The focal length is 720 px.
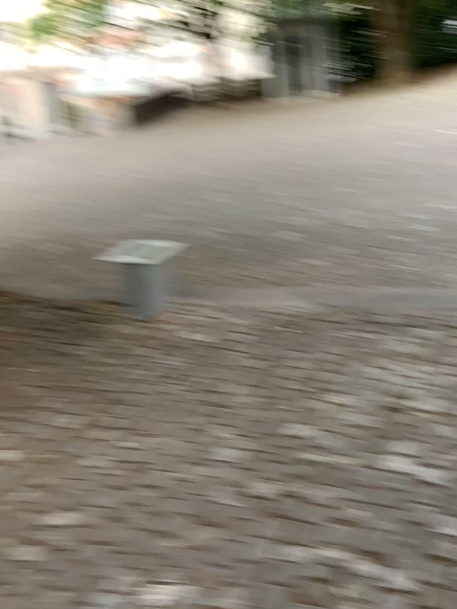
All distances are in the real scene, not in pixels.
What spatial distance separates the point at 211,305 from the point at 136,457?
1690 millimetres

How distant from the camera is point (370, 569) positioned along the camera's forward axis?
2.07 metres

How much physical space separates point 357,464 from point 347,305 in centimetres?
163

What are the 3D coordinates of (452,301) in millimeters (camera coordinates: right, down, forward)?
(1218, -15, 3918)

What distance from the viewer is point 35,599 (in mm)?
2143

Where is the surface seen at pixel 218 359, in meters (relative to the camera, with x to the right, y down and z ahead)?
(-0.05, 0.27, 3.63)

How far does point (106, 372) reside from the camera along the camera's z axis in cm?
364

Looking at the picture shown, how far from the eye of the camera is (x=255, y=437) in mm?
2851

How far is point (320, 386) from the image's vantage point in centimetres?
320

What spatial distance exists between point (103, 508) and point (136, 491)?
13 centimetres

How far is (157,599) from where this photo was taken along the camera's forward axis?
2.07 metres

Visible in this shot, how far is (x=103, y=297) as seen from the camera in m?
4.65

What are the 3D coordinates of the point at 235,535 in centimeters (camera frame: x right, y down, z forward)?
(2, 72, 229)

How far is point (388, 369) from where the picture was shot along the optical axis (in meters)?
3.27

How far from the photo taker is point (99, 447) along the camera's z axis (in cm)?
295
